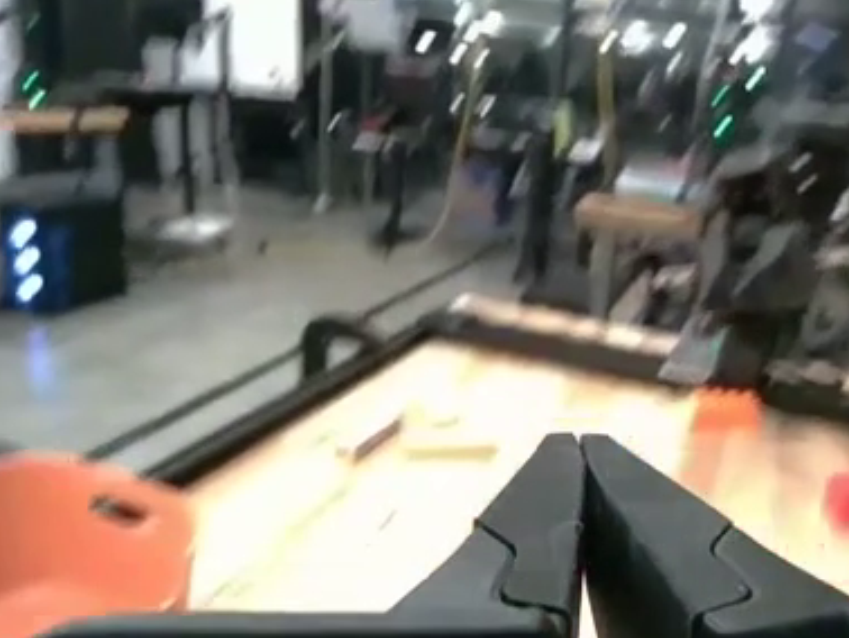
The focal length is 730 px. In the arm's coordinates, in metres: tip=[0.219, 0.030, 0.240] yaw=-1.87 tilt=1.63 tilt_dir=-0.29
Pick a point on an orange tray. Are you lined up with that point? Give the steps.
Orange tray: at (34, 542)
Going straight down, the gripper lands: below the picture
Gap right in the picture: about -0.248 m
Gap up in the picture: about 0.251 m
Picture right, in the arm's axes = (cos(yaw), sin(yaw)) = (cos(-1.87), sin(-1.87)) = (-0.295, -0.956)
Picture up, in the arm's axes = (-sin(yaw), cos(yaw)) = (0.956, -0.295)
Move = gap right * picture right + gap up * picture up = -0.248 * (-0.295, -0.956) + 0.251 * (0.956, -0.295) = (0.313, 0.163) m
Target = tip + move = (0.219, 0.030) + (0.313, 0.163) = (0.532, 0.193) m
Length of the move = sqrt(0.313^2 + 0.163^2) = 0.353 m
Lined up (within 0.02 m)? 0.353 >= 0.02, so no
